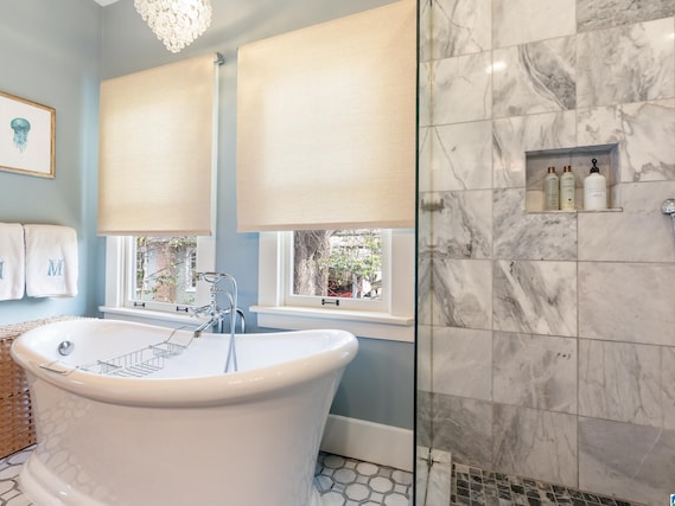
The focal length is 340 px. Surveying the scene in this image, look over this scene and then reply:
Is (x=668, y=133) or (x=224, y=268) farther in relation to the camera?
(x=224, y=268)

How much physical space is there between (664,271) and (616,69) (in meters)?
0.83

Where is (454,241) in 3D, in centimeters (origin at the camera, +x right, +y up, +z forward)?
(55, 6, 165)

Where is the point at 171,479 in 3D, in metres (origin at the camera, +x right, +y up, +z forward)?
(-0.51, -0.69, 1.02)

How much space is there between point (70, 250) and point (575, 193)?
9.03ft

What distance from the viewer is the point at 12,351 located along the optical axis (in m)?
1.24

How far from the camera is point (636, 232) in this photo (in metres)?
1.42

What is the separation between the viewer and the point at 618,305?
56.9 inches

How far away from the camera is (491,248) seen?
5.25ft

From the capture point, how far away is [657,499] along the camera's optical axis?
1.40 m

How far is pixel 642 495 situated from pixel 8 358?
2.88 metres

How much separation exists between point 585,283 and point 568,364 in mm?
352

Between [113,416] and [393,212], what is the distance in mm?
1299

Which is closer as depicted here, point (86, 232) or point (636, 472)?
point (636, 472)

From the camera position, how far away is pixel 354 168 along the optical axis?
1650 millimetres

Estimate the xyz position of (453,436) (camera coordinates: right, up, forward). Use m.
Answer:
(0.55, -0.87, 1.65)

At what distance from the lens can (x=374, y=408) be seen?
169cm

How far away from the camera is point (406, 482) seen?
60.5 inches

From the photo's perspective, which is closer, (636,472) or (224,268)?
(636,472)

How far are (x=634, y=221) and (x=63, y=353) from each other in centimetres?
259

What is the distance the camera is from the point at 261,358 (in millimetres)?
1613
